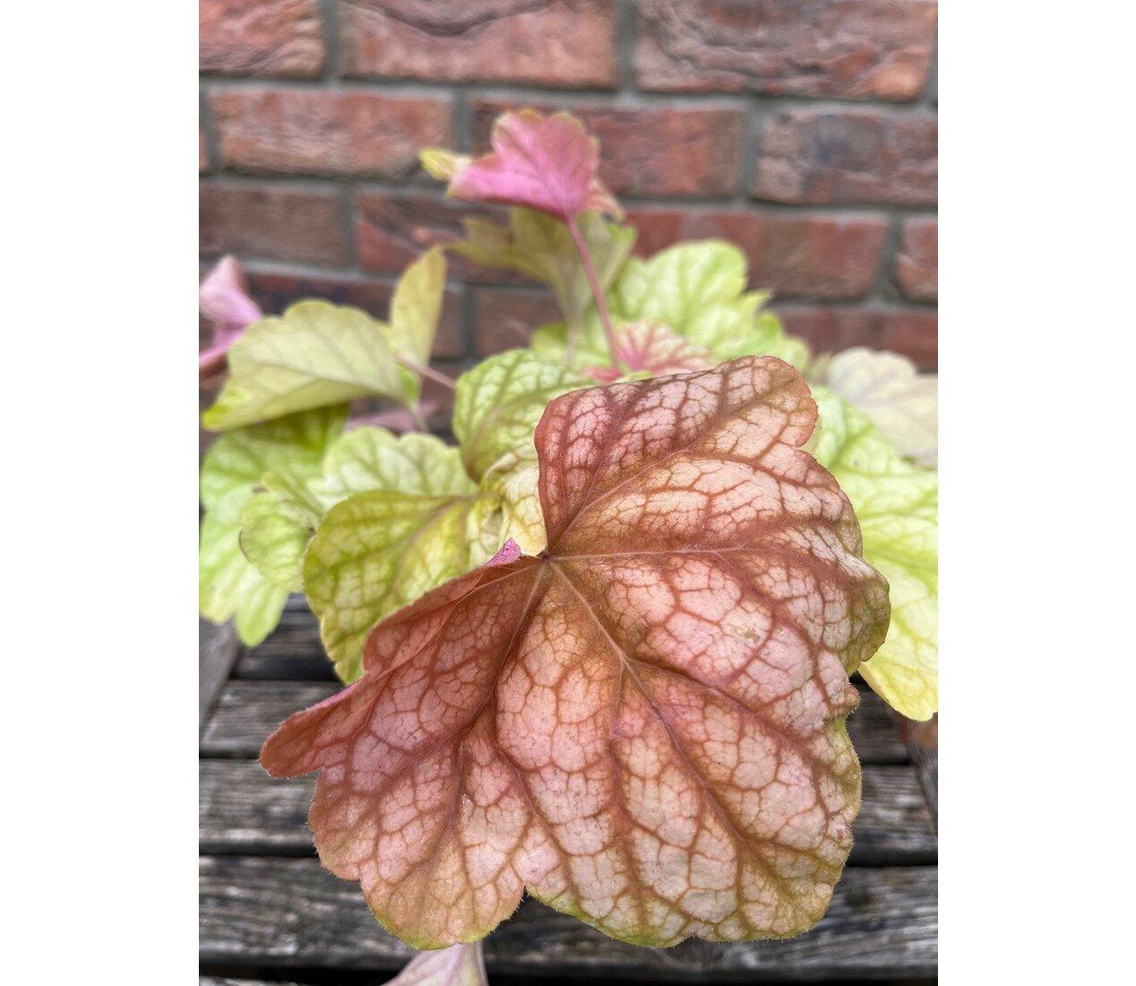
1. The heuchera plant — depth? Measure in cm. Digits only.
28.5
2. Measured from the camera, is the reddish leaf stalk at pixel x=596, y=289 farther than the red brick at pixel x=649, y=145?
No
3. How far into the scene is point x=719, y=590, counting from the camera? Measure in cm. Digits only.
27.2
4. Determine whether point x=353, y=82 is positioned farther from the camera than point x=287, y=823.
Yes
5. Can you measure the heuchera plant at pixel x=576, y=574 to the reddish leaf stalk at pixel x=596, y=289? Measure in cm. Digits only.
17.7
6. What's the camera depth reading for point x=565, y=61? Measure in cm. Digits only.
63.9
